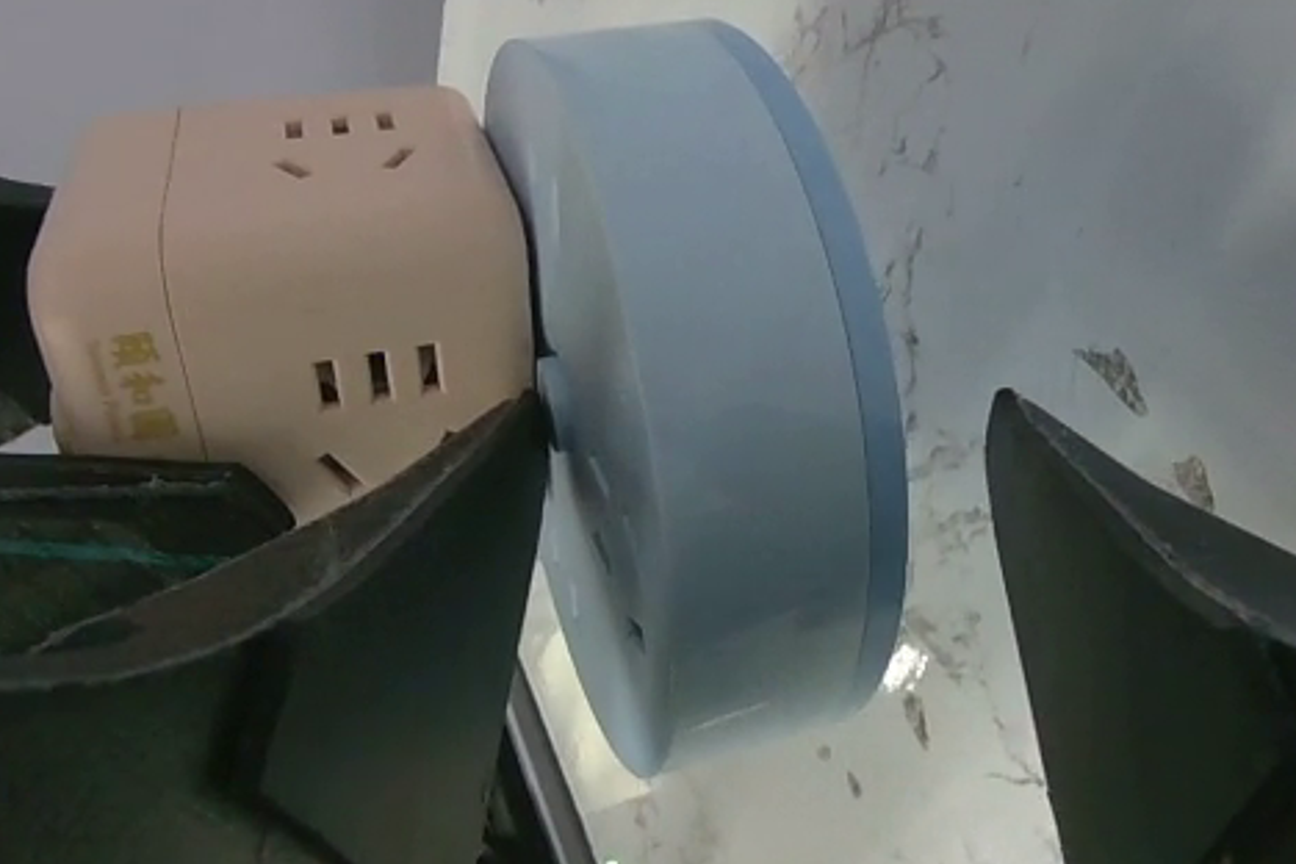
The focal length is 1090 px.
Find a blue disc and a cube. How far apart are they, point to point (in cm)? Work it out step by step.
Blue disc: at (699, 358), depth ≈ 10.9 cm
Cube: at (256, 303), depth ≈ 13.1 cm
Difference in the image plane ≈ 5.6 cm
Depth difference = 13.1 − 10.9 = 2.2 cm
Straight-line distance = √(difference in the image plane² + depth difference²) = √(5.6² + 2.2²) = 6.0 cm
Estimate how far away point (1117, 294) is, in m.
0.163
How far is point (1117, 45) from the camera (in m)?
0.159
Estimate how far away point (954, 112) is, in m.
0.190
